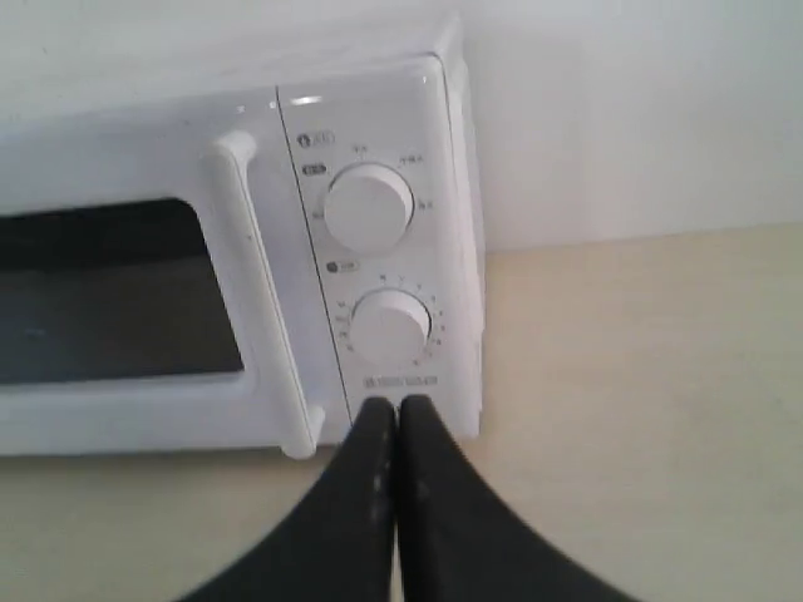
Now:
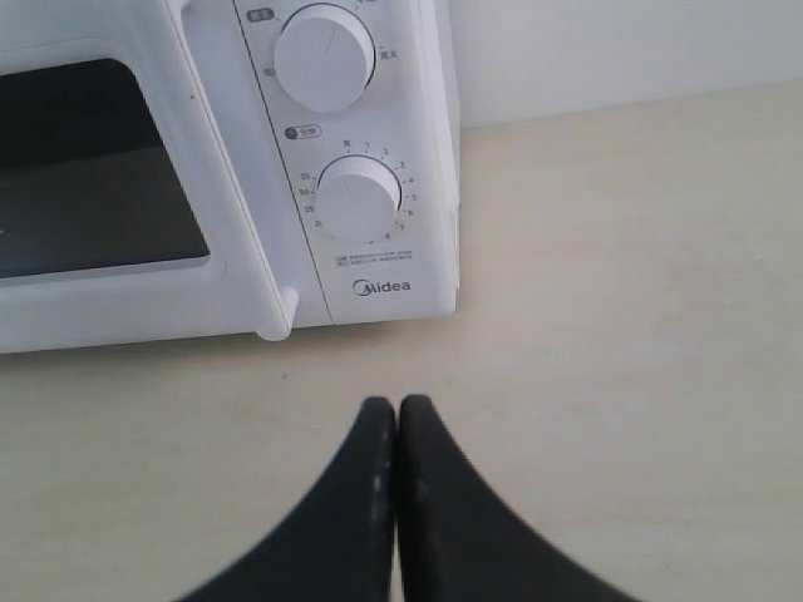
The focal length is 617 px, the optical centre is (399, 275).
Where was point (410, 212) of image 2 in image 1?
[439, 341]
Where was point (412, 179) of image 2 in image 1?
[441, 312]
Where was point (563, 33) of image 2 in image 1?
[581, 166]
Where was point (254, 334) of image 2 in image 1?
[278, 449]
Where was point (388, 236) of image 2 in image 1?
[416, 362]
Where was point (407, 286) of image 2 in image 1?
hidden
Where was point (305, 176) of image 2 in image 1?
[341, 304]
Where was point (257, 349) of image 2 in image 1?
[280, 463]
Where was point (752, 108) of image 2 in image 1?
[763, 243]
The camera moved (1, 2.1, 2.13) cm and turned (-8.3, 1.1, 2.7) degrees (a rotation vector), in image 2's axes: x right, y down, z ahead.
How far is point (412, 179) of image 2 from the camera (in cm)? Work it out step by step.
In image 1: (441, 312)
Lens distortion: small
With the camera's turn undone = (441, 312) rotated by (8.3, -1.1, -2.7) degrees = (429, 221)
Parallax in y = 221 - 179 = 42 px
Pixels from centre = 221 - 275 = -54 px
Depth = (focal length * move down - pixels from centre * move ahead) / parallax = (617 * 2.1 - (-54) * 2.13) / 42 = (1295.7 - (-115.02)) / 42 = 1410.72 / 42 = 33.6 cm
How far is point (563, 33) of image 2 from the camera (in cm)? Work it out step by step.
In image 1: (581, 166)
Lens distortion: small
With the camera's turn undone = (581, 166) rotated by (8.3, -1.1, -2.7) degrees = (567, 63)
Parallax in y = 63 - 33 = 30 px
Pixels from centre = 63 - 275 = -212 px
Depth = (focal length * move down - pixels from centre * move ahead) / parallax = (617 * 2.1 - (-212) * 2.13) / 30 = (1295.7 - (-451.56)) / 30 = 1747.26 / 30 = 58.2 cm
